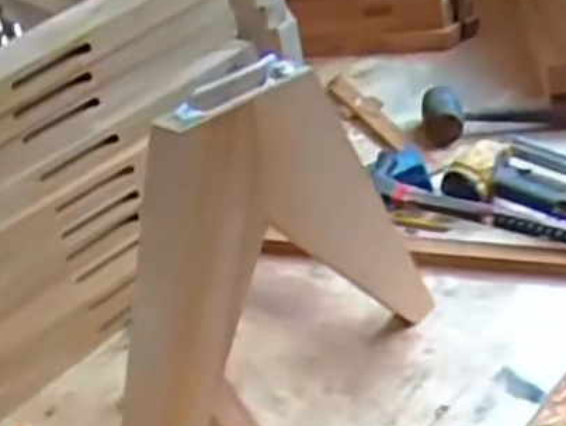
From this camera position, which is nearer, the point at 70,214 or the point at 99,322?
the point at 70,214

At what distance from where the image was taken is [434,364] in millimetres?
895

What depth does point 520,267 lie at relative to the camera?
0.98 metres

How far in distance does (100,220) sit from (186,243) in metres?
0.27

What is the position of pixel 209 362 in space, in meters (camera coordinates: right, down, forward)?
(-0.065, 0.134, 0.754)

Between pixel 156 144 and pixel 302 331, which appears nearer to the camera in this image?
pixel 156 144

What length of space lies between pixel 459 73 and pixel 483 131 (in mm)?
389

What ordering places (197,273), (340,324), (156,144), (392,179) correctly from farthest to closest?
1. (392,179)
2. (340,324)
3. (197,273)
4. (156,144)

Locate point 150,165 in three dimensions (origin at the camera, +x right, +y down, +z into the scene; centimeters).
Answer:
(-9.6, -3.5, 62.4)

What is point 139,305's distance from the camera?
2.257 feet

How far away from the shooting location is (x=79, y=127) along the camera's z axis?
2.960 ft

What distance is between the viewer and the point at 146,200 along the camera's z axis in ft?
2.11

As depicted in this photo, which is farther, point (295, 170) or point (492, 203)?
point (492, 203)

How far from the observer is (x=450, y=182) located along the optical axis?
1102 millimetres

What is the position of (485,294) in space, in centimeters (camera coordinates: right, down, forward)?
(23.7, 9.5, 96.4)

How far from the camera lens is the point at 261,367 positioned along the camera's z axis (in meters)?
0.92

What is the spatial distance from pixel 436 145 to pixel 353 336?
1.244 feet

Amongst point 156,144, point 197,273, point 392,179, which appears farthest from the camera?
point 392,179

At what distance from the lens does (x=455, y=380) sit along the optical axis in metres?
0.88

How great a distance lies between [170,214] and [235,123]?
91mm

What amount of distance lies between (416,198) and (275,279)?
207 millimetres

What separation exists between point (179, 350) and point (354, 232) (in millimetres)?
191

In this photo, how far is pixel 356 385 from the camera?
2.936 ft
